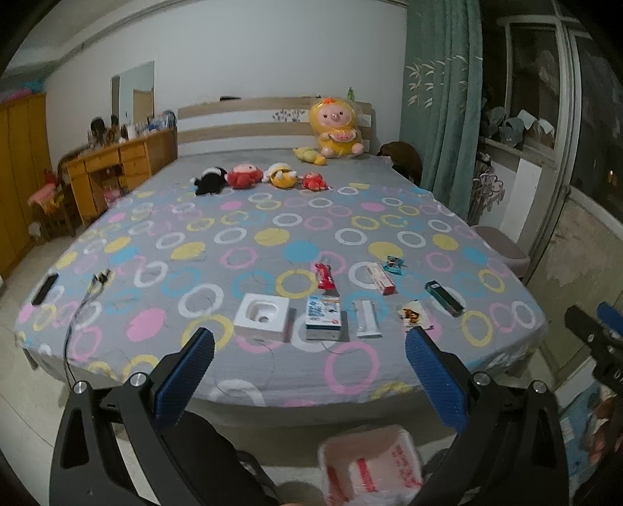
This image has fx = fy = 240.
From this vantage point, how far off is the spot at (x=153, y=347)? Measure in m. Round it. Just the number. 0.39
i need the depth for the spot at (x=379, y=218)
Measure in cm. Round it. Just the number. 90
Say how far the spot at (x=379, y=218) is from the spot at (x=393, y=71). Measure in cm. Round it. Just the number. 181
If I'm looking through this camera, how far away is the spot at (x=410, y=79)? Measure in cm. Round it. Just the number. 152
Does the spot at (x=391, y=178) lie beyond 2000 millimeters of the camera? No
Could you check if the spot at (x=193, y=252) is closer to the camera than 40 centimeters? No
